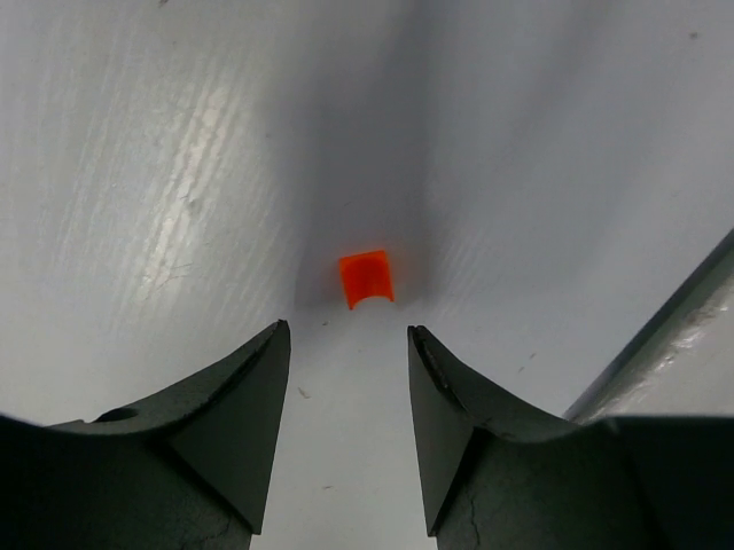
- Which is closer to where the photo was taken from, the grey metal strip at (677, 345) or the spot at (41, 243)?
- the spot at (41, 243)
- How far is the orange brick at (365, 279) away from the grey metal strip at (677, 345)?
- 128mm
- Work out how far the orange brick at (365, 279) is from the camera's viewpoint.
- 154mm
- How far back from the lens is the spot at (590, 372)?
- 185mm
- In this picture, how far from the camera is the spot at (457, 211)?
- 148mm
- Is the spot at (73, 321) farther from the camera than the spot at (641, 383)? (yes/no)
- no
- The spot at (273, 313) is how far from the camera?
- 162mm
